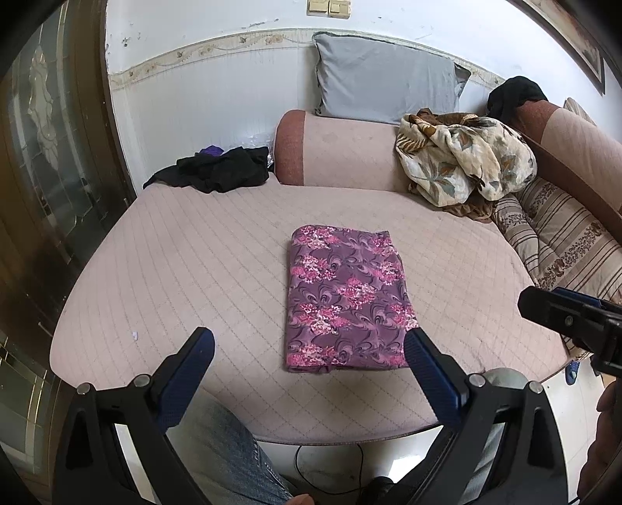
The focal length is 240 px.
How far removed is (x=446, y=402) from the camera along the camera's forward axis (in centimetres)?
6.5

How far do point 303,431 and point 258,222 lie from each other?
19.43 inches

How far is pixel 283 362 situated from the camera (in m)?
0.346

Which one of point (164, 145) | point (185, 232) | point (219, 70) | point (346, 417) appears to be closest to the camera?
point (346, 417)

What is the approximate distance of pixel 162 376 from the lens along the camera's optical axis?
0.067 meters

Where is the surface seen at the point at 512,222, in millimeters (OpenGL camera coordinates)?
(699, 135, -597)

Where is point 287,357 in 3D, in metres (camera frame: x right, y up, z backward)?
(-0.031, -0.137, -0.325)

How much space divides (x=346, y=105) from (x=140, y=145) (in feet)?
3.394

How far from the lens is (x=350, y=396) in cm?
31.4

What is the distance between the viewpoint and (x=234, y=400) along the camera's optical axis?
301mm

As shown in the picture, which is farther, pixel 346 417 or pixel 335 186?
pixel 335 186

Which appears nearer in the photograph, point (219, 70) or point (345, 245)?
point (345, 245)

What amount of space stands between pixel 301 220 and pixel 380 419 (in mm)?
499

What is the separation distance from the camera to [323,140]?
733mm

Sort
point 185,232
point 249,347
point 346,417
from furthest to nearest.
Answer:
point 185,232, point 249,347, point 346,417

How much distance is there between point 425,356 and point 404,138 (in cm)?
81.7

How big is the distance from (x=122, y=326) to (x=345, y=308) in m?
0.436

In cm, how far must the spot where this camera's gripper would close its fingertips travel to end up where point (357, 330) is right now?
24.4

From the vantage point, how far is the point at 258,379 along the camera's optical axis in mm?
325

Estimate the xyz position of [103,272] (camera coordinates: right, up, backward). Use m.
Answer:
(-0.540, -0.028, -0.455)

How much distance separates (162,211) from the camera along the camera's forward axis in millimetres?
638

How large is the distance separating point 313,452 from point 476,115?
122.8 cm

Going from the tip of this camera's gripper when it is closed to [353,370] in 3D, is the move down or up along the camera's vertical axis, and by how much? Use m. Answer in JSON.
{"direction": "down", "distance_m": 0.131}

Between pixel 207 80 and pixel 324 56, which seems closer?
pixel 324 56

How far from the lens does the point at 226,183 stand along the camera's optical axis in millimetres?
690

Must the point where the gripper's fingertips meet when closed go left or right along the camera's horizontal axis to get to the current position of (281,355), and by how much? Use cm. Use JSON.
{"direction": "left", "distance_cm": 4.3}

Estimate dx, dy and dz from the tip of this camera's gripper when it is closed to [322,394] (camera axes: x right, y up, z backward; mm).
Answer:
(19, -161, -185)
